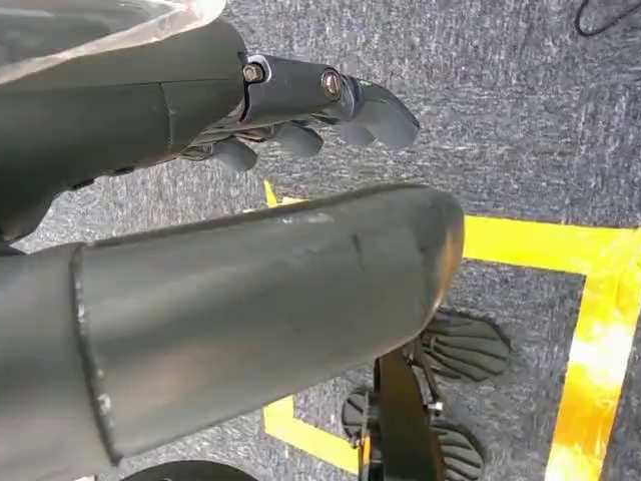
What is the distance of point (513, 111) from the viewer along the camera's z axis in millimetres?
560

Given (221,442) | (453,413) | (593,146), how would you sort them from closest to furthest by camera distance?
(593,146), (453,413), (221,442)

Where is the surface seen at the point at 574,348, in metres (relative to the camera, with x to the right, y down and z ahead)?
(0.336, 0.143, 0.573)

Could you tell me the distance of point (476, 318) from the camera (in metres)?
0.627

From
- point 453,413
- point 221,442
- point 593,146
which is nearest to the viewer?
point 593,146

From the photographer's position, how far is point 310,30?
676 millimetres

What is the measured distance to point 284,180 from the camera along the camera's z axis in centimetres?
75.8

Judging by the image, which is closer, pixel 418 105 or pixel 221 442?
pixel 418 105

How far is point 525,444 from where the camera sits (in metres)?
0.627

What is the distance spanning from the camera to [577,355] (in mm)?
572

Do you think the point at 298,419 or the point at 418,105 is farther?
the point at 298,419

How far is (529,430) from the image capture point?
620 mm

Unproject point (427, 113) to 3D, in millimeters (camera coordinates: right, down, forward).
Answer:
(151, -180, 614)

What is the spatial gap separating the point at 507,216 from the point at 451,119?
6.05 inches

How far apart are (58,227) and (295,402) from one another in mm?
803

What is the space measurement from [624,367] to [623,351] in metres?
0.021

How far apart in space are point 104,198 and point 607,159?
1.003 metres

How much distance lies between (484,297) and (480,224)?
104 millimetres

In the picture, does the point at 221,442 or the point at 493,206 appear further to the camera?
the point at 221,442

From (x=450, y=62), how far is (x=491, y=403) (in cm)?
49.3

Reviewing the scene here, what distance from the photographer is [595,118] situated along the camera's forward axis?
0.518 m

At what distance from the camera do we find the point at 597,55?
506mm

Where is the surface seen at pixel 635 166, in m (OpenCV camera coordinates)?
(0.368, -0.086, 0.507)
